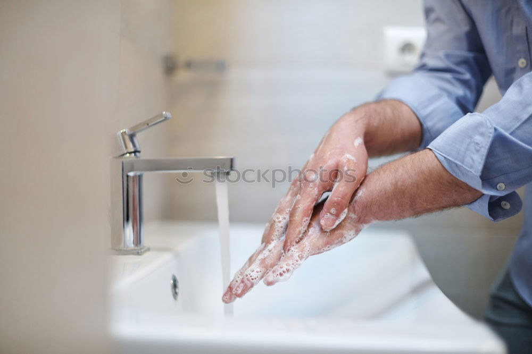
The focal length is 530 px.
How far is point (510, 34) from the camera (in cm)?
71.9
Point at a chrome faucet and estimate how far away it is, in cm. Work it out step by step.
Location: (134, 184)
Endpoints: (111, 246), (171, 116)
Apparent span = √((171 - 111)² + (246 - 116)²) = 143 px
Real span ≈ 18.5 cm
Distance from the camera = focal length × real span / apparent span = 530 × 18.5 / 143 = 68.6 cm
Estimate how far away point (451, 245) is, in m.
0.95
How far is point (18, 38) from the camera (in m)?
0.42
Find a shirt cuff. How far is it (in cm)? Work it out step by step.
Location: (473, 164)
Endpoints: (455, 123), (507, 217)
Apparent span = √((507 - 455)² + (217 - 123)²) = 107 px
Real span ≈ 11.9 cm
Distance from the camera = focal length × real span / apparent span = 530 × 11.9 / 107 = 58.9 cm
